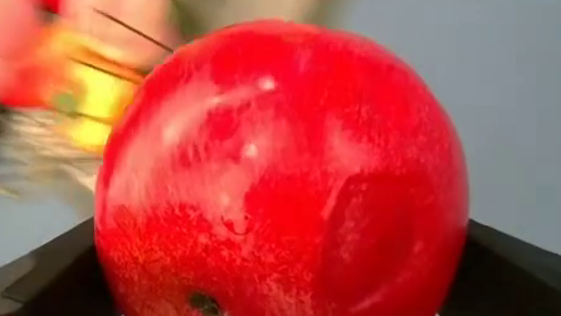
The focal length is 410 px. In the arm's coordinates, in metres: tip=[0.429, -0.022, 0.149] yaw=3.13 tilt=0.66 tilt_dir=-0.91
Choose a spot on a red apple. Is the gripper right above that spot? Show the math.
Red apple: pixel (284, 200)
Going straight down, the gripper lands at: (274, 225)
Gap right in the picture ≈ 0.018 m
Gap up in the picture ≈ 0.004 m
Picture right, in the arm's axes = (cos(yaw), sin(yaw)) = (cos(3.13), sin(3.13)) = (-1.000, 0.012)
Picture up, in the arm's axes = (-sin(yaw), cos(yaw)) = (-0.012, -1.000)
Move = gap right × picture right + gap up × picture up = 0.018 × (-1.000, 0.012) + 0.004 × (-0.012, -1.000) = (-0.018, -0.004) m
New position = tip + move = (0.429, -0.022) + (-0.018, -0.004) = (0.411, -0.026) m
Length of the move = √((-0.018)² + (-0.004)²) = 0.018 m
Lined up (within 0.02 m)? 0.018 < 0.02, so yes
